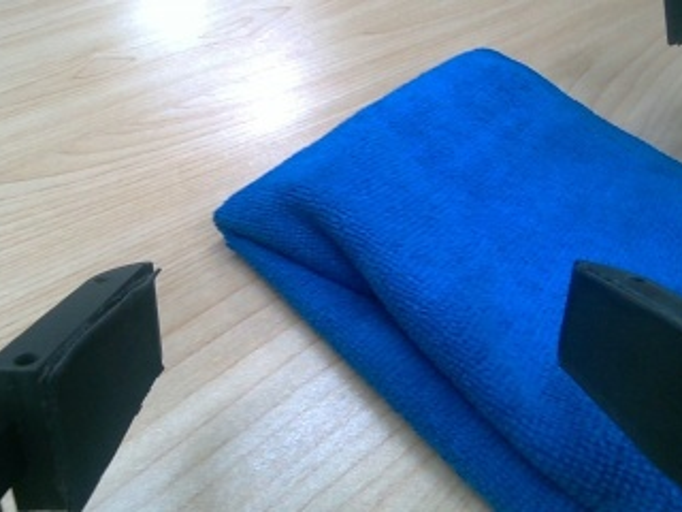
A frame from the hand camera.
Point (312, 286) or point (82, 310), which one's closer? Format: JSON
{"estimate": "point (82, 310)"}
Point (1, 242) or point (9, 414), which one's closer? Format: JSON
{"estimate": "point (9, 414)"}
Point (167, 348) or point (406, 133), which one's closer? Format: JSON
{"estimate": "point (167, 348)"}
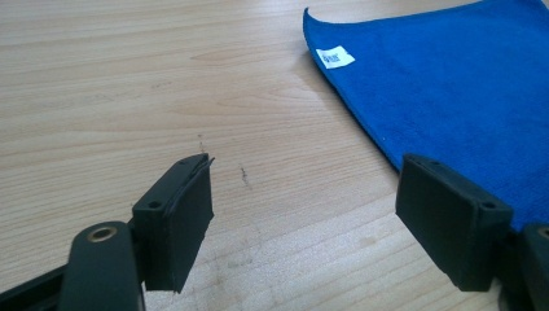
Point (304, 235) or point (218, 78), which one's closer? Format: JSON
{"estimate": "point (304, 235)"}
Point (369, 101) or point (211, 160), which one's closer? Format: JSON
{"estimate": "point (211, 160)"}
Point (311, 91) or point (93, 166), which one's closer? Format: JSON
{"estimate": "point (93, 166)"}
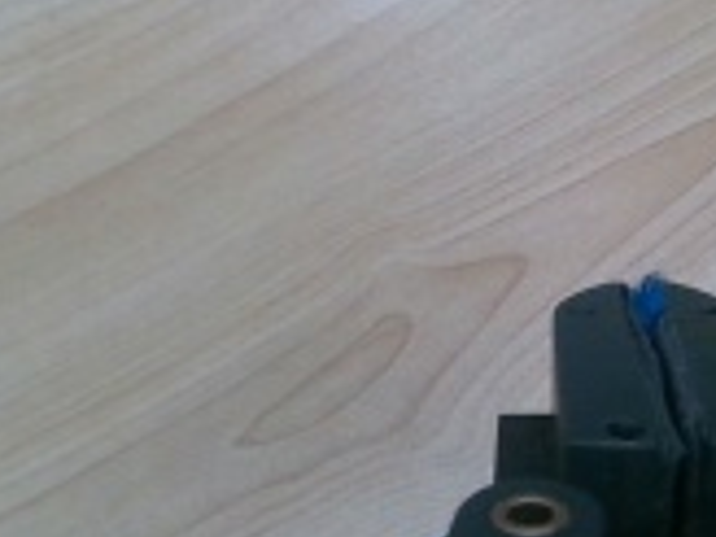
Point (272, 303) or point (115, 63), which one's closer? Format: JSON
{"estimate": "point (272, 303)"}
